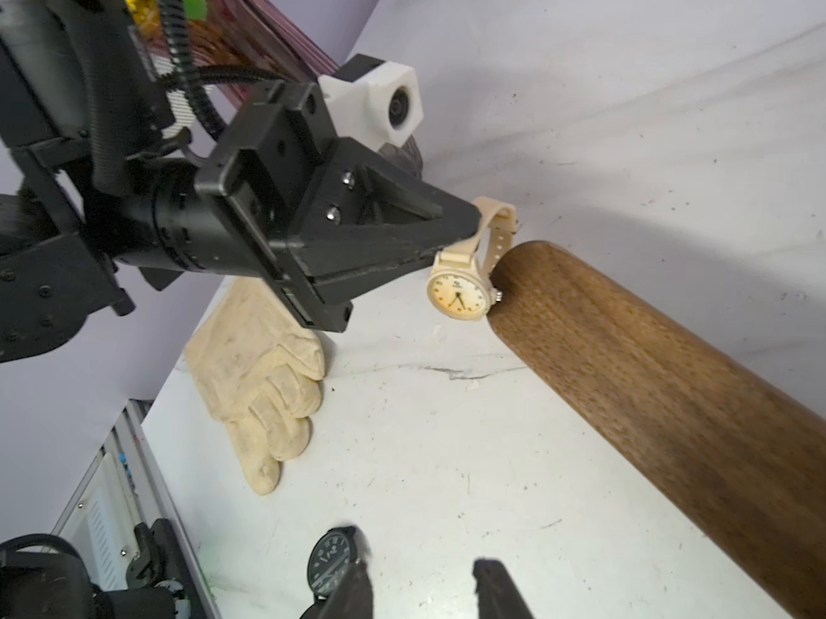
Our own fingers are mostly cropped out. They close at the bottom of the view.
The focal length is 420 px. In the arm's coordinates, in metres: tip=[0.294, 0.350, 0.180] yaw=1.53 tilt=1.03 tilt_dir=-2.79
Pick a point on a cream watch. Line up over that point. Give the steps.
Cream watch: at (460, 295)
Going straight down, the gripper lands at: (585, 574)
Offset right in the picture: about -0.014 m
Offset up in the picture: about 0.106 m
Picture right, in the arm's axes = (cos(yaw), sin(yaw)) = (cos(1.53), sin(1.53)) = (0.041, 0.999)
Picture up, in the arm's axes = (-sin(yaw), cos(yaw)) = (-0.999, 0.041)
Move = offset right * picture right + offset up * picture up = -0.014 * (0.041, 0.999) + 0.106 * (-0.999, 0.041) = (-0.106, -0.010) m
New position = tip + move = (0.294, 0.350) + (-0.106, -0.010) = (0.188, 0.340) m
Length of the move = sqrt((-0.106)^2 + (-0.010)^2) = 0.106 m
Lined up before moving (within 0.02 m)? 0.106 >= 0.02, so no
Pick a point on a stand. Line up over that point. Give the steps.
Stand: at (701, 421)
Going straight down, the gripper lands at: (585, 574)
Offset right in the picture: about 0.064 m
Offset up in the picture: about 0.046 m
Picture right, in the arm's axes = (cos(yaw), sin(yaw)) = (cos(1.53), sin(1.53)) = (0.041, 0.999)
Picture up, in the arm's axes = (-sin(yaw), cos(yaw)) = (-0.999, 0.041)
Move = offset right * picture right + offset up * picture up = 0.064 * (0.041, 0.999) + 0.046 * (-0.999, 0.041) = (-0.043, 0.066) m
New position = tip + move = (0.294, 0.350) + (-0.043, 0.066) = (0.251, 0.416) m
Length of the move = sqrt((-0.043)^2 + 0.066^2) = 0.079 m
Lined up before moving (within 0.02 m)? 0.079 >= 0.02, so no
